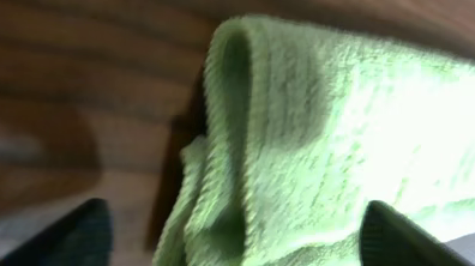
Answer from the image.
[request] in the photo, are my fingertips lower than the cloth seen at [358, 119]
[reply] Yes.
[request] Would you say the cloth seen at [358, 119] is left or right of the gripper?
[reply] Right.
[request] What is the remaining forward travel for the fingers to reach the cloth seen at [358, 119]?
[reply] Approx. 3.6 centimetres.
